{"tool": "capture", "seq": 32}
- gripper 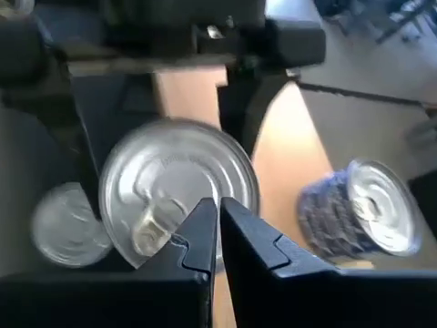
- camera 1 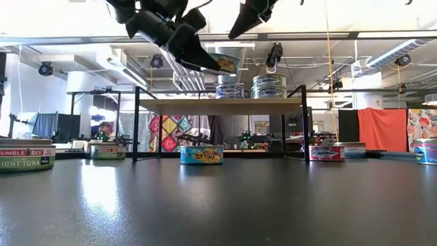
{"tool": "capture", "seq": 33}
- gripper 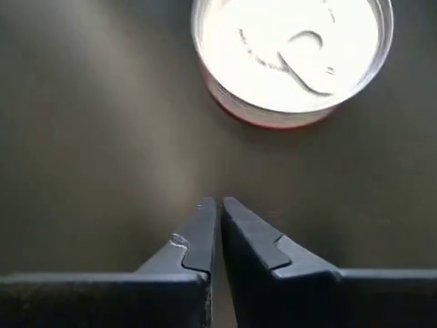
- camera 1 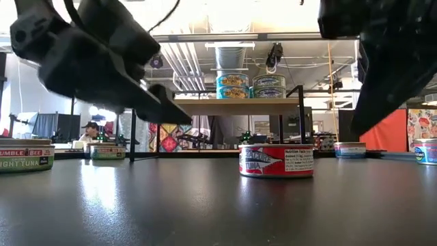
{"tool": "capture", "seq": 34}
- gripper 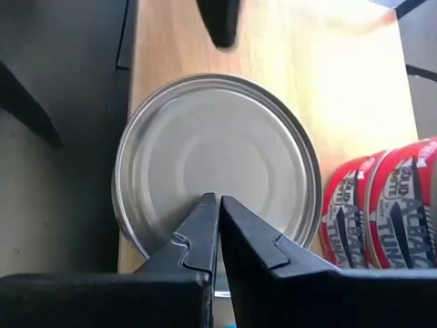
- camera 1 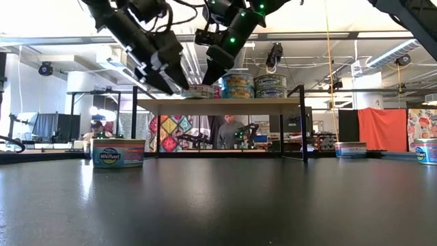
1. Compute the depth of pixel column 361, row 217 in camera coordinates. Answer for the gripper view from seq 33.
0.149 m
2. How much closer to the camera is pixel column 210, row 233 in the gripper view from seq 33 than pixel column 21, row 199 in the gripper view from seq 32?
0.233 m
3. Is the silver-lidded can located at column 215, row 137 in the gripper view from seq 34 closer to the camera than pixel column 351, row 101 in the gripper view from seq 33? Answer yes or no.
yes
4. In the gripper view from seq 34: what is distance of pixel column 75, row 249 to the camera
0.219 m
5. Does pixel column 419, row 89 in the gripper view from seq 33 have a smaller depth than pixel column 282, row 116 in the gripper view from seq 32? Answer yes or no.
yes
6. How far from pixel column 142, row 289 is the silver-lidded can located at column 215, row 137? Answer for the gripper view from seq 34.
0.084 m
